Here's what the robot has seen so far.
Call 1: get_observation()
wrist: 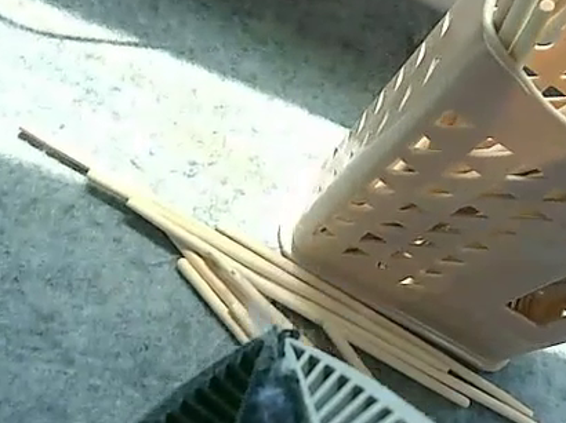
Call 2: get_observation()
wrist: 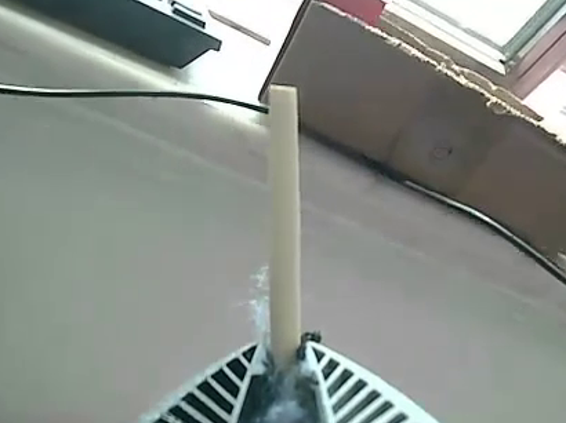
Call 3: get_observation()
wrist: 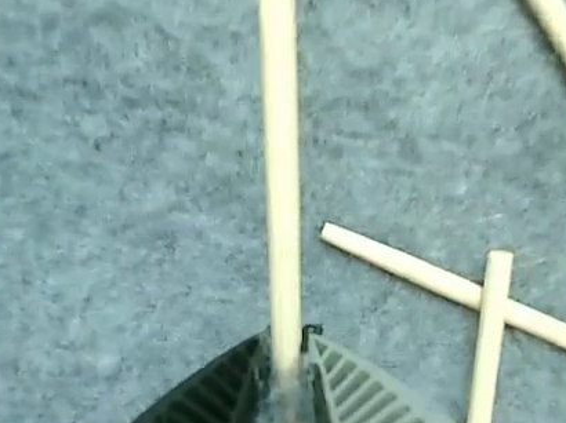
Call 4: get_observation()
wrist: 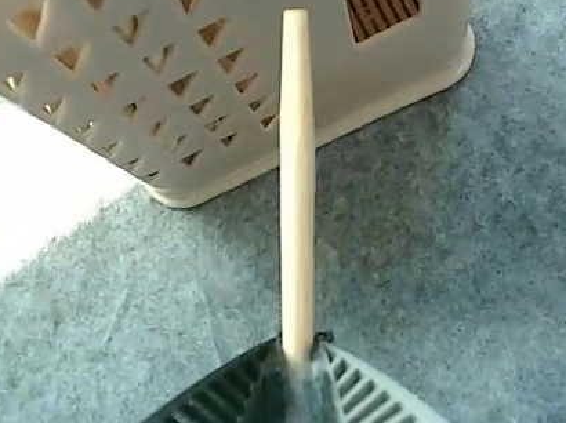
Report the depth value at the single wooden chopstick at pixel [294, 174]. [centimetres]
It's about 12.6 centimeters away.
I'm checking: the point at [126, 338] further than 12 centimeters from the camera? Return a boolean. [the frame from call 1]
True
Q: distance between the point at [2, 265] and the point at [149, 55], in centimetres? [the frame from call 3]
It comes to 6.1 centimeters.
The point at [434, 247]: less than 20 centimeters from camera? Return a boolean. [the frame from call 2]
False
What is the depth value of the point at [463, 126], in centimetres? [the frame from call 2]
I'd say 27.5 centimeters.
